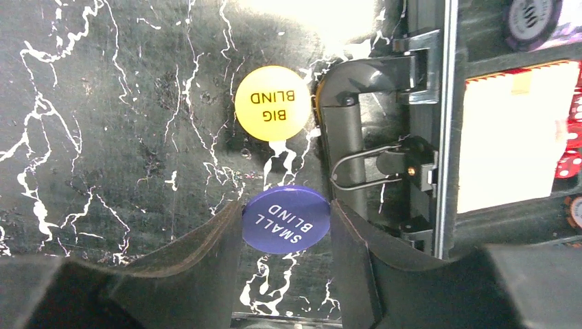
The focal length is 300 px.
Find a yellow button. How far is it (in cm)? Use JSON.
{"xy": [273, 95], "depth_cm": 18.9}
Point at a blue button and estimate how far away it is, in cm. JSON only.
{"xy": [285, 214], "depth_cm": 14.6}
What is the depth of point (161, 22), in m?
0.170
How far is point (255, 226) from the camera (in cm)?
15.1
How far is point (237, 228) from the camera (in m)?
0.120
